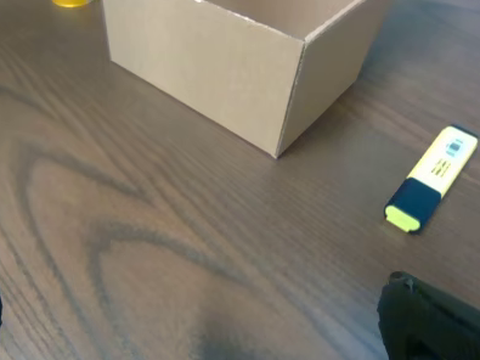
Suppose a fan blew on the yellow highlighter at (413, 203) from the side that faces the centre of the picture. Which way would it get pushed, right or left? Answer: right
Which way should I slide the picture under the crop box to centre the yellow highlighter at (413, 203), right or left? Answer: left
